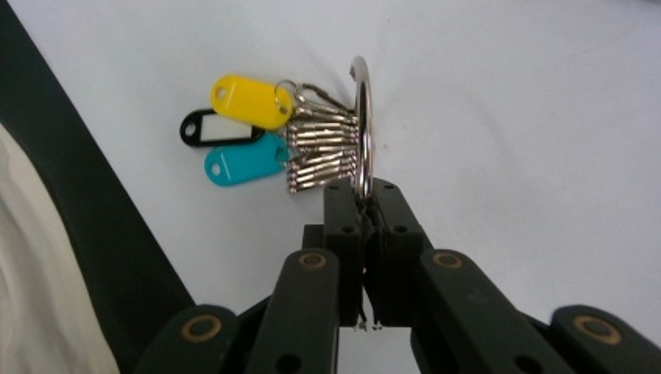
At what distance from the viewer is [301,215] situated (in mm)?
184

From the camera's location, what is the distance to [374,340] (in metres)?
0.189

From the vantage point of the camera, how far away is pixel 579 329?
5.4 cm

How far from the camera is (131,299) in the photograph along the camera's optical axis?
0.887ft

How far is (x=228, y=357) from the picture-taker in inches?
1.95

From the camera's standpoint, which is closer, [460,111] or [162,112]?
[460,111]

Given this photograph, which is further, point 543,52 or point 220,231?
point 220,231

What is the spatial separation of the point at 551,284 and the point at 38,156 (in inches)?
14.53

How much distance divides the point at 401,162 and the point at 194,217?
0.121 m

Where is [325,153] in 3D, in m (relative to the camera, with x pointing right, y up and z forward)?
(-0.002, 0.017, 0.171)

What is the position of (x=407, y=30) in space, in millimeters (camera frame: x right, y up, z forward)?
(38, 76, 164)

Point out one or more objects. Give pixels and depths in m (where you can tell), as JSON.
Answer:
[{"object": "key ring", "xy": [362, 117]}, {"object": "keys", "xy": [318, 148], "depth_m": 0.171}]

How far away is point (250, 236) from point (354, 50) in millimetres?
114

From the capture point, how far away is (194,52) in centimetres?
18.2

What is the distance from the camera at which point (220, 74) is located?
0.181 m

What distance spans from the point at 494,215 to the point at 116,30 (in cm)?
22.6

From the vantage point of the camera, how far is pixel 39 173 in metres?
0.275

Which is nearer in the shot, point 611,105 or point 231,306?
point 611,105
